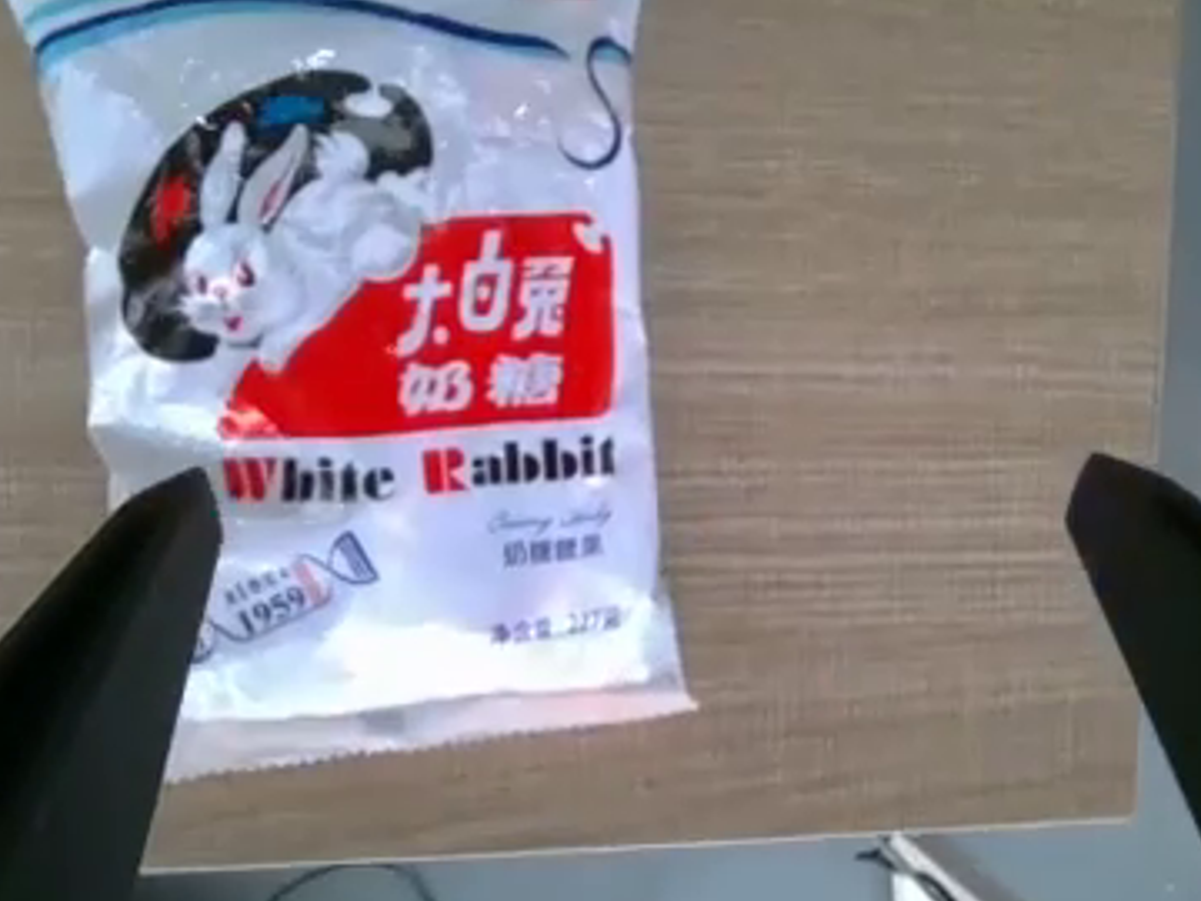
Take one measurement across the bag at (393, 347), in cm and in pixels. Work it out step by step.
Real size: about 12.4 cm
Edge pixels: (90, 367), (643, 332)
Apparent size = sqrt((643 - 90)^2 + (367 - 332)^2) = 554 px
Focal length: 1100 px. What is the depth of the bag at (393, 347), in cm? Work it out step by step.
Distance = focal length * real size / apparent size = 1100 * 12.4 / 554 = 24.6 cm
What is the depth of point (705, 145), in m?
0.28
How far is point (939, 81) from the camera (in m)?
0.29
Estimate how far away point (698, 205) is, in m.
0.28
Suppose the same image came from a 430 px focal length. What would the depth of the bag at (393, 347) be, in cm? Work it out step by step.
Distance = focal length * real size / apparent size = 430 * 12.4 / 554 = 9.6 cm
